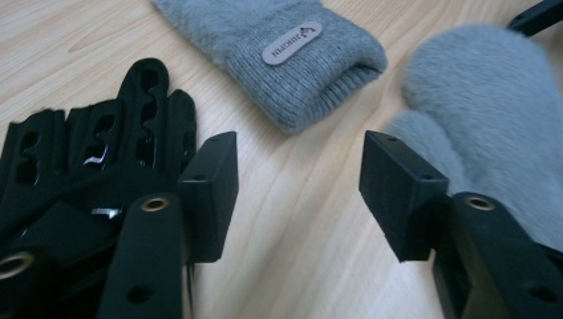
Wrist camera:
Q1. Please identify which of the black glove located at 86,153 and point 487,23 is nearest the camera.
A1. Going with the black glove located at 86,153.

